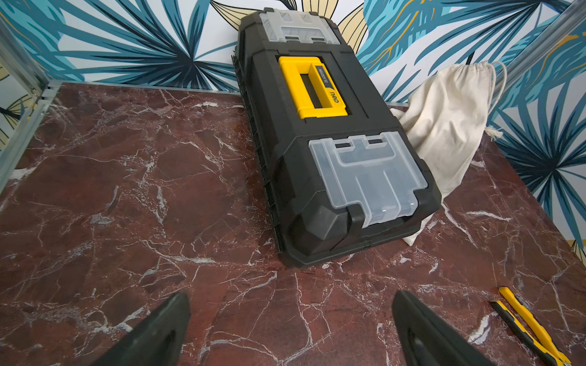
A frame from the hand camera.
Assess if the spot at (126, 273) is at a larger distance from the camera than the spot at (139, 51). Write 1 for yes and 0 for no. 0
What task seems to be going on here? Possibly handling or packing tools
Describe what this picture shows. A black toolbox with a yellow handle sits on a reddish-brown marble-patterned surface beside a cream cloth bag, with yellow and black tools at the lower right, leaf-patterned walls behind, and dark gripper fingers at the bottom edge.
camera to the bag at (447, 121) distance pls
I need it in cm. 28.0 centimeters
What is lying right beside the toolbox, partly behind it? A cream drawstring bag
